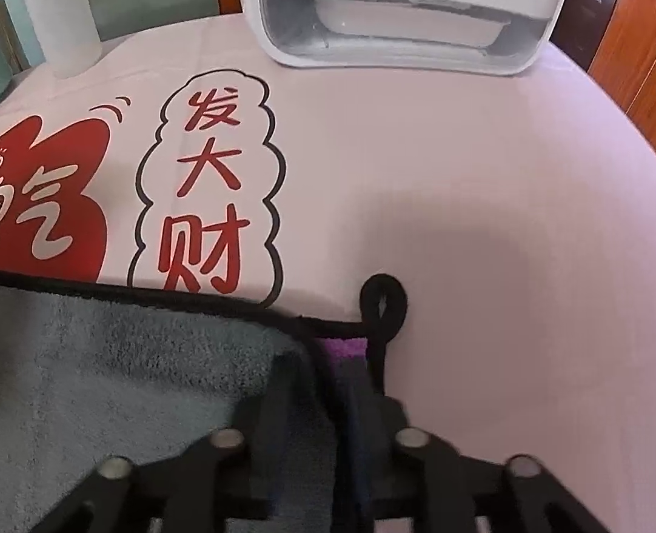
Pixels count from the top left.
Compute the depth of the table located at (527, 216) in camera coordinates.
1. 12.6 cm
2. 29.6 cm
3. 45.4 cm
4. 19.3 cm
=> 4
Please tell me whether the spot at pixel (358, 144) or the spot at pixel (151, 452) is farther from the camera.
1. the spot at pixel (151, 452)
2. the spot at pixel (358, 144)
=> 2
Depth reading at the spot at pixel (579, 196)?
1. 9.7 cm
2. 2.2 cm
3. 4.6 cm
4. 20.6 cm
=> 4
